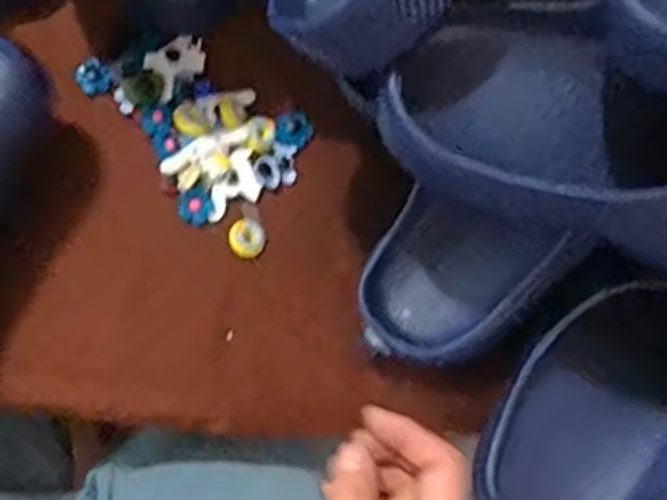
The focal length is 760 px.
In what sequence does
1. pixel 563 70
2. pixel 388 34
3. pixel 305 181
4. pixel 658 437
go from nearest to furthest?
pixel 388 34
pixel 563 70
pixel 658 437
pixel 305 181

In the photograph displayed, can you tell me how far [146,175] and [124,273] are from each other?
0.07 metres

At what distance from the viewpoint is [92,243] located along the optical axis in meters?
0.50

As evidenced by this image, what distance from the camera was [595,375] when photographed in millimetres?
473

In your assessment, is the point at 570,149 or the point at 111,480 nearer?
the point at 570,149

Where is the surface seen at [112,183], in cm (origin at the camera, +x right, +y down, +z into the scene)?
(-15.1, -4.5, 50.5)

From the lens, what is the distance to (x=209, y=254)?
1.653 feet

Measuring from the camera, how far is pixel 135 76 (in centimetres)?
52.4

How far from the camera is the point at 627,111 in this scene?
1.195 ft

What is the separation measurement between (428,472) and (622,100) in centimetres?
19.1

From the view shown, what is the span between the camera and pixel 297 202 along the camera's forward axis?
51.9cm

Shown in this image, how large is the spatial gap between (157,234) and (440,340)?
0.650ft

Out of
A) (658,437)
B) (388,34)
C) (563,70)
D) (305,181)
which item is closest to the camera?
(388,34)

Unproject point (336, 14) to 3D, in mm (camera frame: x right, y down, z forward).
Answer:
(0, -100, 324)

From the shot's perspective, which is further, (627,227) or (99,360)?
(99,360)

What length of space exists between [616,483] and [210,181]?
0.30 meters

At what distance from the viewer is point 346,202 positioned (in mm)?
523

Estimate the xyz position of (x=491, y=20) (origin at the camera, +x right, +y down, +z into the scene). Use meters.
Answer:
(0.072, -0.107, 0.365)

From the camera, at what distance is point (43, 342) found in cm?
47.8

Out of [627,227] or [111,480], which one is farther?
[111,480]

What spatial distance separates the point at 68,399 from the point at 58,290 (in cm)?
7.1

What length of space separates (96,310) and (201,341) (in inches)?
2.86

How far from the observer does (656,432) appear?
0.46 m
